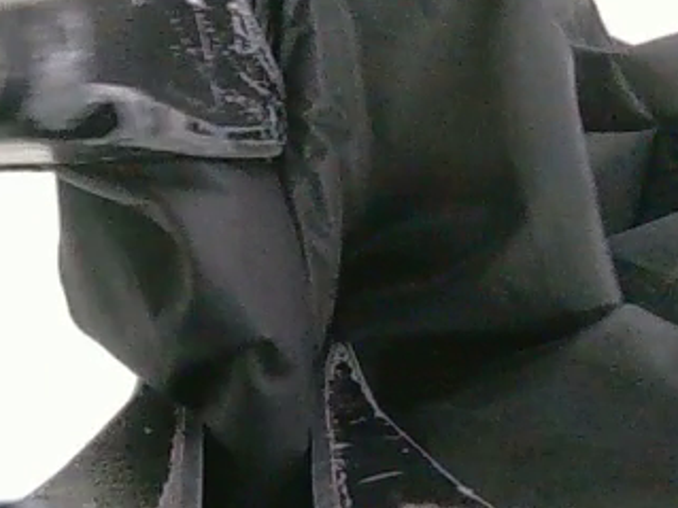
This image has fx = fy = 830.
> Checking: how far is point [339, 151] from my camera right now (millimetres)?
131
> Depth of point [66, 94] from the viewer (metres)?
0.07
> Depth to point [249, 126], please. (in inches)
4
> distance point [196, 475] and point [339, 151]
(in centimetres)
6
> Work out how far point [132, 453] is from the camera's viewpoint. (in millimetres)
92
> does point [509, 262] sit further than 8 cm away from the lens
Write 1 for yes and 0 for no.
1
